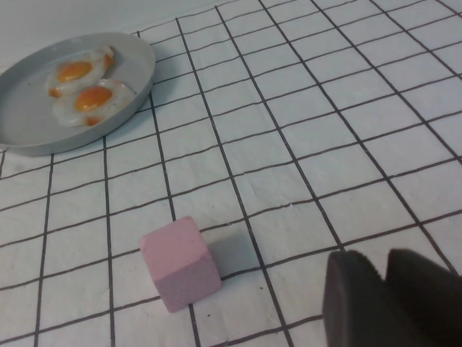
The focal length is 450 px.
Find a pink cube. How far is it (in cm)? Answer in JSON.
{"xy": [179, 262], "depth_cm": 24.4}
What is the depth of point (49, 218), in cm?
34.6
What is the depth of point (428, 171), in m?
0.294
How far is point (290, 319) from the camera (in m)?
0.246
